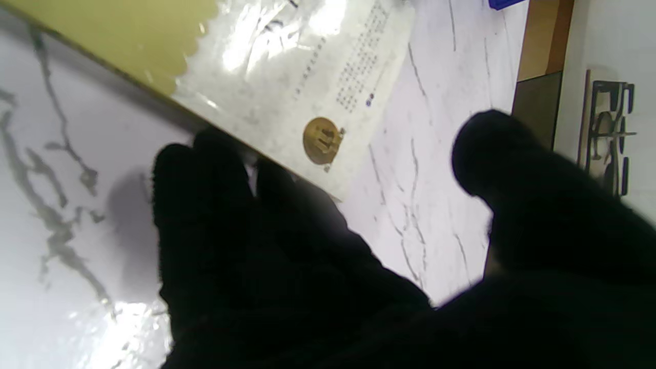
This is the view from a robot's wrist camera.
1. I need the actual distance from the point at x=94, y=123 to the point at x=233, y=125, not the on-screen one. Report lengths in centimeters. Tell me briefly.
As the crow flies, the point at x=94, y=123 to the point at x=233, y=125 is 5 centimeters.
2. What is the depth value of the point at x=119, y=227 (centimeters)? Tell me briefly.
The point at x=119, y=227 is at a depth of 10 centimeters.
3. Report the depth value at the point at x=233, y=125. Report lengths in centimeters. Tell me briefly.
The point at x=233, y=125 sits 12 centimeters from the camera.
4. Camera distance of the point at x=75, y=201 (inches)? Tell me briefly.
The z-distance from the camera to the point at x=75, y=201 is 4 inches.
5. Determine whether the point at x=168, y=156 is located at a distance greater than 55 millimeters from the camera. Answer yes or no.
Yes
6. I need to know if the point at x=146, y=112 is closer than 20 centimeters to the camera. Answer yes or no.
Yes
